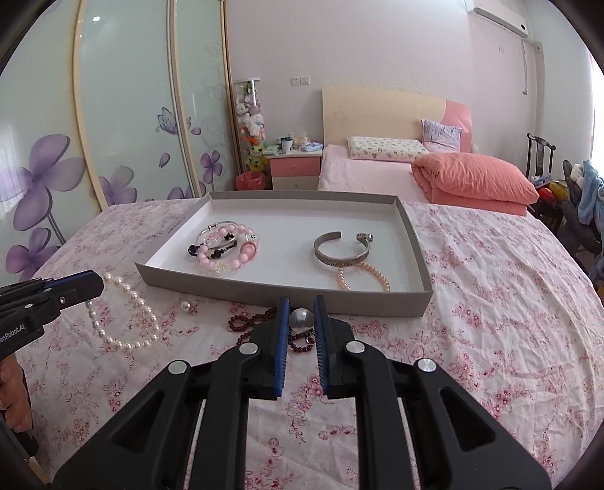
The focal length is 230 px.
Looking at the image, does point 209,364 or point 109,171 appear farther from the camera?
point 109,171

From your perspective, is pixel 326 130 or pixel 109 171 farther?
pixel 326 130

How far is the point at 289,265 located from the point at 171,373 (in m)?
0.214

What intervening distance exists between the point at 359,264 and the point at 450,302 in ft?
0.371

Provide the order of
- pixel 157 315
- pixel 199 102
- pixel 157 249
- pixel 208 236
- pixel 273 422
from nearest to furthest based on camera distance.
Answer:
pixel 273 422
pixel 157 315
pixel 157 249
pixel 208 236
pixel 199 102

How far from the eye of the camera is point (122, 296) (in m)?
0.234

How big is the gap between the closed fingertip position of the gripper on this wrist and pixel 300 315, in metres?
0.007

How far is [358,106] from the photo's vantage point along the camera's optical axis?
1.791m

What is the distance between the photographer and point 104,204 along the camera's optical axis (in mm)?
766

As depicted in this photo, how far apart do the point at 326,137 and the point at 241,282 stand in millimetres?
2073

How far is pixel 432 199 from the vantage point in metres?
1.040

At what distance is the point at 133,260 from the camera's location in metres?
0.298

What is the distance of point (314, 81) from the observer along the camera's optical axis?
1.769 metres

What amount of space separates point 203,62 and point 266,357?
84.02 inches

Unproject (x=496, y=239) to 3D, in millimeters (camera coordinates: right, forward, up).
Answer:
(321, 283, 9)

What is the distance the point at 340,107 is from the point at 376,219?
1.920 metres

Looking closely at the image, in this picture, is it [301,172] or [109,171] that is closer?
[109,171]

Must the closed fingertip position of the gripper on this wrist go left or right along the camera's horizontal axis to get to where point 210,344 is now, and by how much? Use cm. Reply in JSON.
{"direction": "left", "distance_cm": 8.4}

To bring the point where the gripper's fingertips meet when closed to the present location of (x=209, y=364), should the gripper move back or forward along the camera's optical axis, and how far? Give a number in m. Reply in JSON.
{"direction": "back", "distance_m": 0.054}

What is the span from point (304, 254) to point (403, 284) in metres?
0.124

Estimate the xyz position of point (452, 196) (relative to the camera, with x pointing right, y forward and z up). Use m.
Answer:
(0.739, 0.953, 0.239)

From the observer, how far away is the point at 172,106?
46.60 inches

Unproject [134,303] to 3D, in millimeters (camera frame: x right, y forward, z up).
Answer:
(-206, 227, -72)

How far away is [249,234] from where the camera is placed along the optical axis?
308mm

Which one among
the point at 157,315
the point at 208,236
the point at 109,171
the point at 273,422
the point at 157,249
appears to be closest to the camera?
the point at 273,422

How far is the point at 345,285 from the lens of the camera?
0.761 ft

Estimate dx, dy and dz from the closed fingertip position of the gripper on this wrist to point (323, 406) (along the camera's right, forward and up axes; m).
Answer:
(0.015, 0.010, -0.081)
